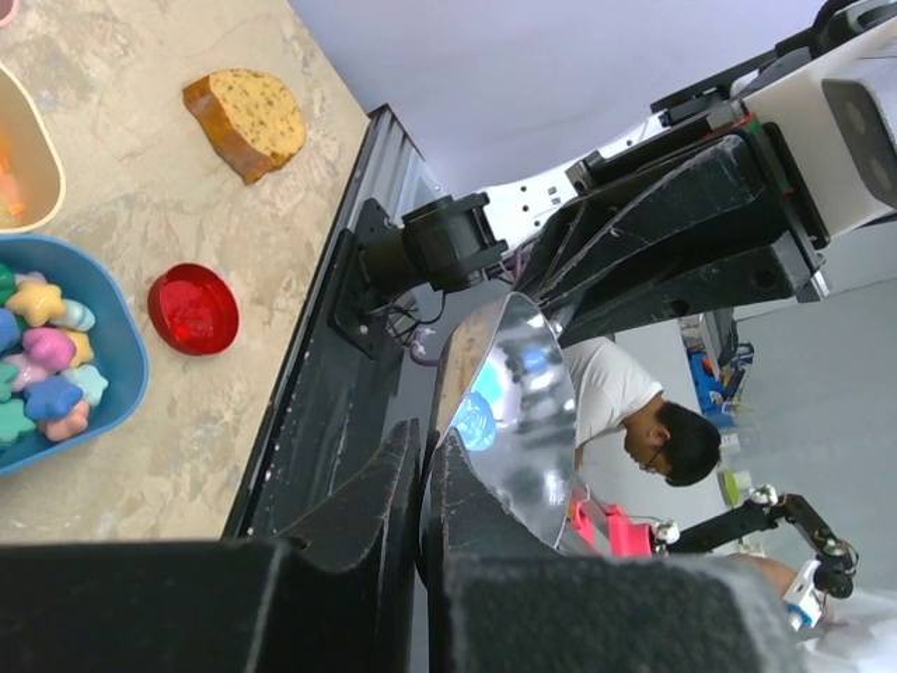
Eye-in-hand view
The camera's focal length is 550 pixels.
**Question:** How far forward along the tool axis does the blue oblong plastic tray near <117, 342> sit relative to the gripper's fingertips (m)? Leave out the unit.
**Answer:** 0.118

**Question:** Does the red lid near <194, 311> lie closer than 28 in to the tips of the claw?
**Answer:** Yes.

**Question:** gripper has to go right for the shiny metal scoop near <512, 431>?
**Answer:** Yes.

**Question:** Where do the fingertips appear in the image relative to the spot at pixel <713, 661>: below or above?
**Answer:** Above.

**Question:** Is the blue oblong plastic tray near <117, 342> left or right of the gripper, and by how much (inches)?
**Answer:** 7.0 to the left

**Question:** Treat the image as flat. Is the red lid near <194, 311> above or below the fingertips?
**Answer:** Above.

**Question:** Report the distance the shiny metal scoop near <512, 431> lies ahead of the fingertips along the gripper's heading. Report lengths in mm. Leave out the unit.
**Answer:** 6

